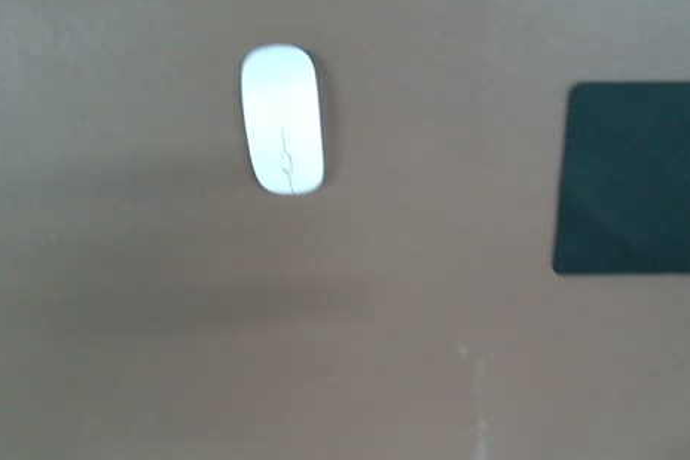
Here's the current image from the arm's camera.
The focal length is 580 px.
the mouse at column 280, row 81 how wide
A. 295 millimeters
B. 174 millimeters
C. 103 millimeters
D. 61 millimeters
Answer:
D
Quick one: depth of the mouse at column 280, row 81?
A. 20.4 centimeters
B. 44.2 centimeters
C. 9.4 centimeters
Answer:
B
